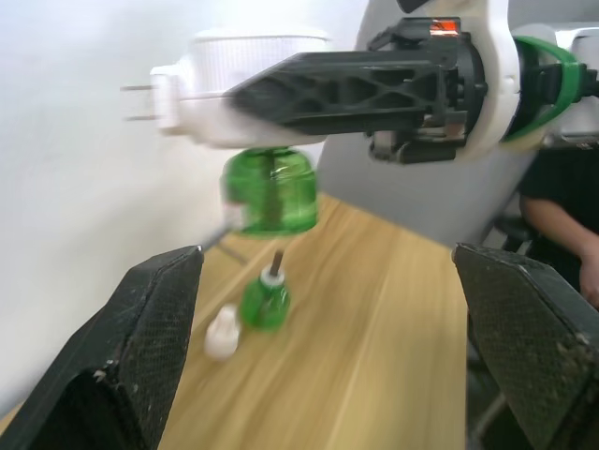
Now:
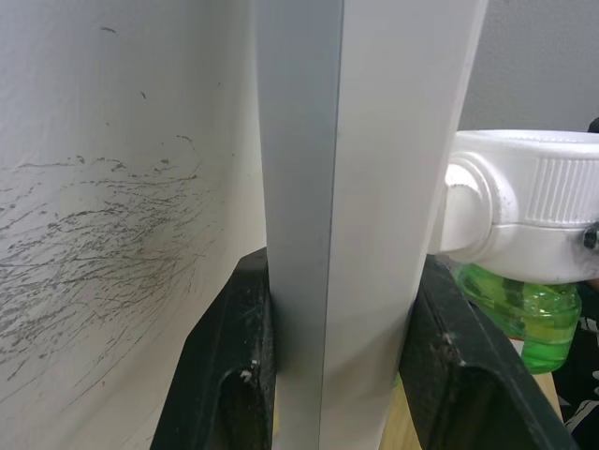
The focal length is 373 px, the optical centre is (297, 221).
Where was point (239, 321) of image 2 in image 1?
on the gripper
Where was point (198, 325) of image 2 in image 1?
on the gripper
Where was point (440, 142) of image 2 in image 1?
moved
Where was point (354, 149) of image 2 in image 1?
out of view
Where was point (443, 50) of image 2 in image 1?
out of view
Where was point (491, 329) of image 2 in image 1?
on the gripper
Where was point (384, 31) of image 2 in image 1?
out of view
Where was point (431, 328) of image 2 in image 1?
on the gripper
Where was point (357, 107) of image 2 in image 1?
out of view
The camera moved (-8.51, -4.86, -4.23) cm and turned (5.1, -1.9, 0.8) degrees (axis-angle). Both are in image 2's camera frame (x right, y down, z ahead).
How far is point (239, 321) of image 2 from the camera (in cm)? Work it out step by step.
In image 1: it moves with the camera, so can't triangulate
Estimated depth: about 6.5 cm
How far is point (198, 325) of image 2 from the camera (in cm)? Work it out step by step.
In image 1: it moves with the camera, so can't triangulate
Estimated depth: about 6.7 cm
